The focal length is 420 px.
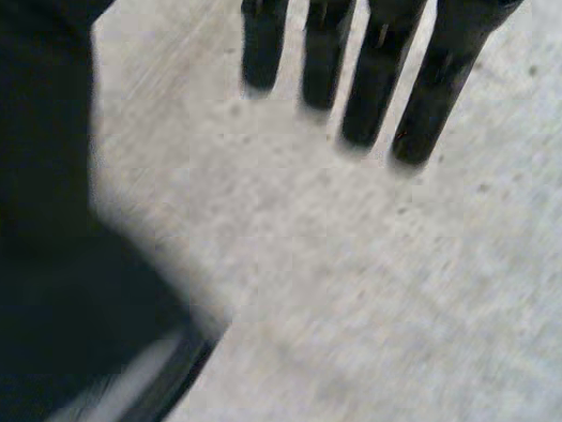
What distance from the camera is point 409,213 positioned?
49.6cm

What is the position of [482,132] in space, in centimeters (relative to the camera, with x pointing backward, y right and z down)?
(-50.6, 23.4, -9.2)

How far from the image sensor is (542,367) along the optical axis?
47.1cm

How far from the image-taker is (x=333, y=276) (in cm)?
48.8

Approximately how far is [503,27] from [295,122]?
0.273 meters

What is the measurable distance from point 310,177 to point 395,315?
18.4cm

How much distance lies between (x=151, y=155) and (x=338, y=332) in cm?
30.5

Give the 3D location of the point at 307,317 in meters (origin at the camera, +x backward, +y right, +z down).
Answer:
(-0.483, 0.030, 0.122)

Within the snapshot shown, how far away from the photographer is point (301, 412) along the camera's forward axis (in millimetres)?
470

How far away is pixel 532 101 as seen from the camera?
1.669ft

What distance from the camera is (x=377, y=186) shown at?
500 mm

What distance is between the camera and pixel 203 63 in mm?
523

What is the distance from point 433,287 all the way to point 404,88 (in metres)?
0.236

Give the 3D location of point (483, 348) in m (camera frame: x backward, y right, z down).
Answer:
(-0.475, 0.222, 0.152)

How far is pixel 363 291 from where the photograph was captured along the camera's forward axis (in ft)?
1.593

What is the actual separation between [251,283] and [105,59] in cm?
33.9

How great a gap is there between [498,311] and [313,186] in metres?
0.248

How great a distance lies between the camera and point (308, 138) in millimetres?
509
